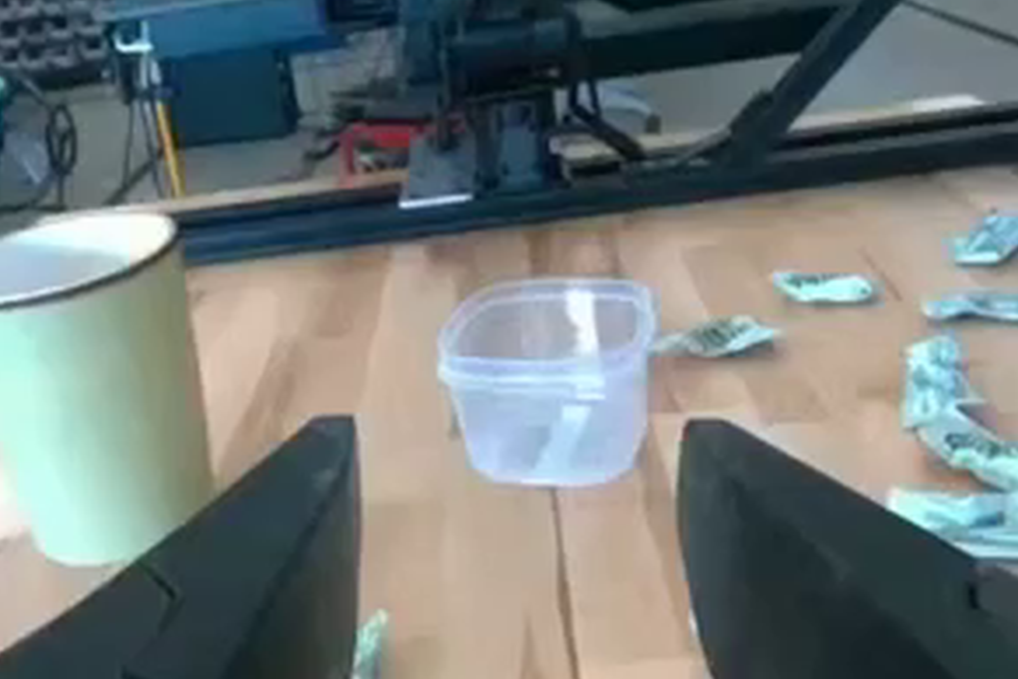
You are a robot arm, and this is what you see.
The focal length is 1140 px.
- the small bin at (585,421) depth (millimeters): 424
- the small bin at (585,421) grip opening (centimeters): 7.5
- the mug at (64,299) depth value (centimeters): 39.1
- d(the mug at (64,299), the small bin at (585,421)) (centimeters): 19.3
